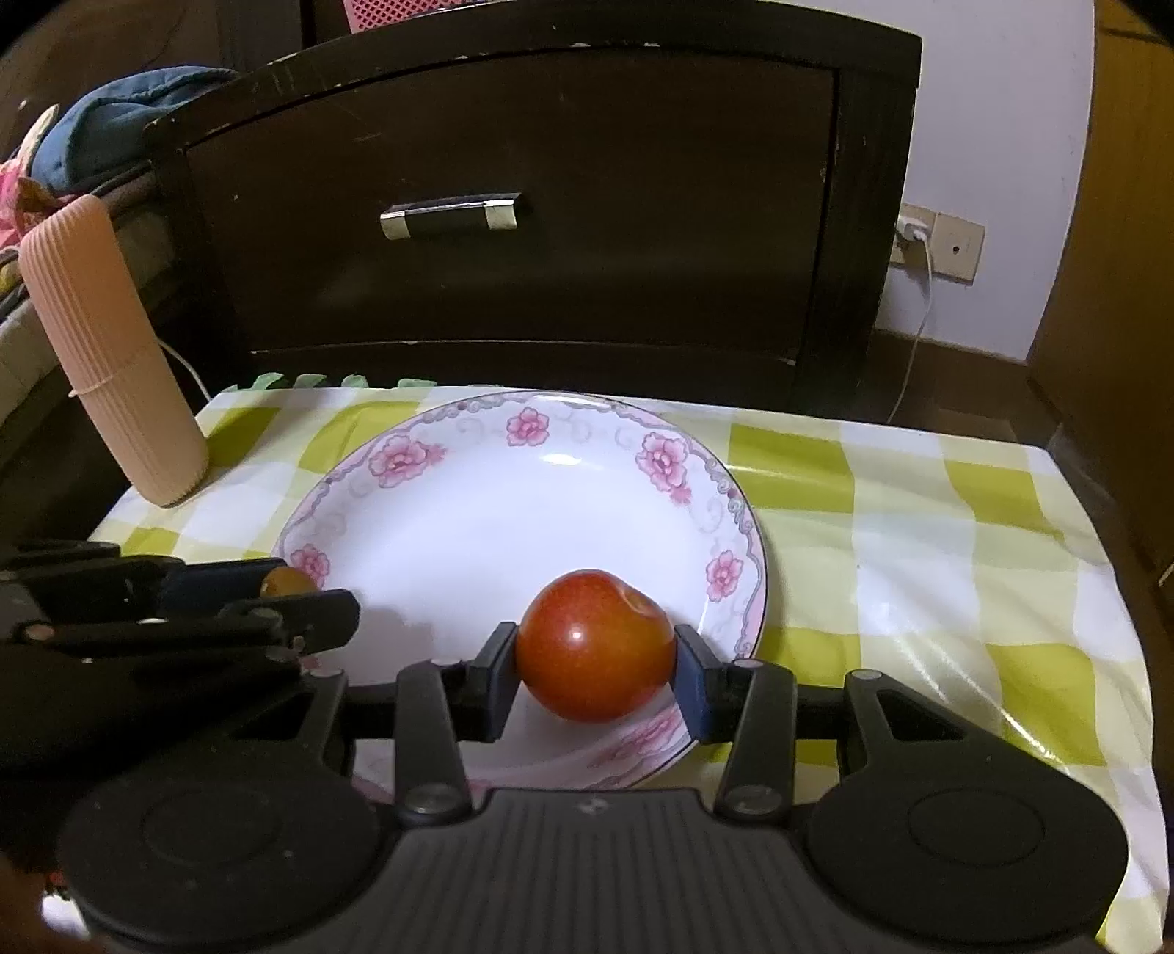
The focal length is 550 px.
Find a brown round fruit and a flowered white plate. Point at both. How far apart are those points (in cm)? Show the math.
Brown round fruit: pixel (596, 650), depth ≈ 12.2 cm
Flowered white plate: pixel (450, 518), depth ≈ 23.0 cm
Gap across the image ≈ 6.9 cm
Depth gap = 23.0 - 12.2 = 10.8 cm
Distance = sqrt(gap across the image^2 + depth gap^2) = sqrt(6.9^2 + 10.8^2) = 12.8 cm
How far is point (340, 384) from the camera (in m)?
0.336
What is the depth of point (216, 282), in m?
0.349
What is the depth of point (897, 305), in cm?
66.3
